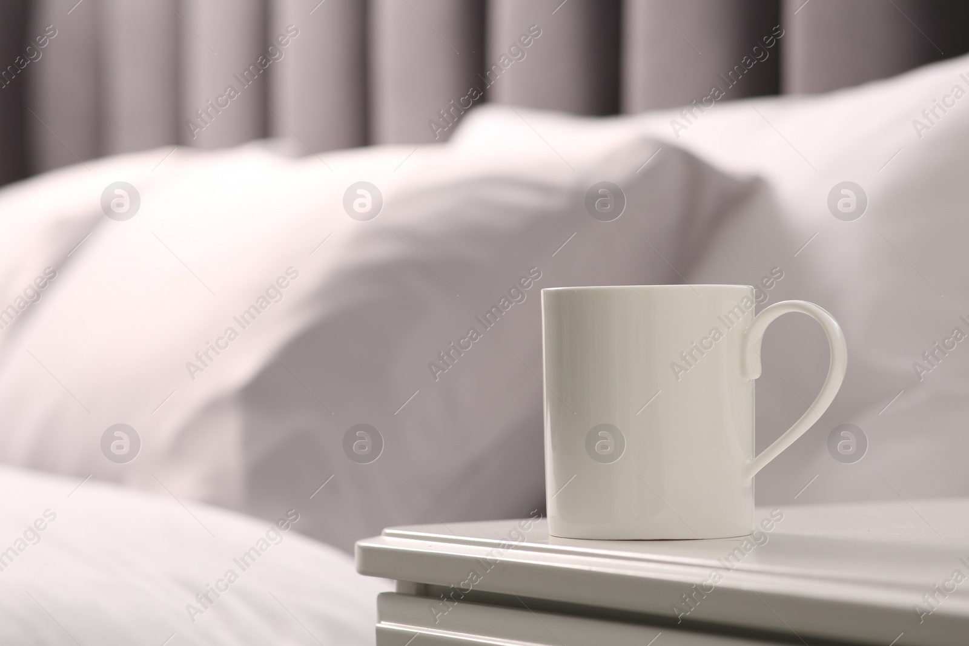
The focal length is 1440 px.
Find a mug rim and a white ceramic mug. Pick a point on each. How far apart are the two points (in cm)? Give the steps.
Mug rim: at (647, 287), depth ~ 52.9 cm
White ceramic mug: at (661, 407), depth ~ 52.8 cm
Gap across the image ~ 4.4 cm
Depth gap = 52.9 - 52.8 = 0.1 cm
Straight-line distance = sqrt(gap across the image**2 + depth gap**2) = sqrt(4.4**2 + 0.1**2) = 4.4 cm
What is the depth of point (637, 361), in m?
0.53
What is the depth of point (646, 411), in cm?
52.8
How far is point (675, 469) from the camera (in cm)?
52.7
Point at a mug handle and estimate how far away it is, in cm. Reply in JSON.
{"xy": [826, 389], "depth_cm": 53.4}
